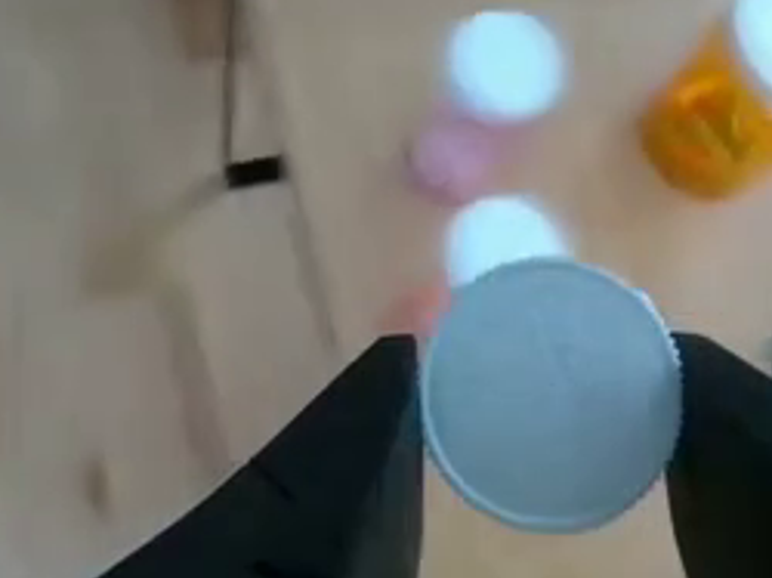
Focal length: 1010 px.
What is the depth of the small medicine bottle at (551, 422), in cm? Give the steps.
Actual size: about 2.6 cm
Edge pixels: (551, 258), (551, 533)
Apparent size = 533 - 258 = 275 px
Depth = focal length * actual size / apparent size = 1010 * 2.6 / 275 = 9.5 cm
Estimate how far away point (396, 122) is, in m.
0.286
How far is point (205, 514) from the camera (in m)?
0.067
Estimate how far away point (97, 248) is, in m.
0.396
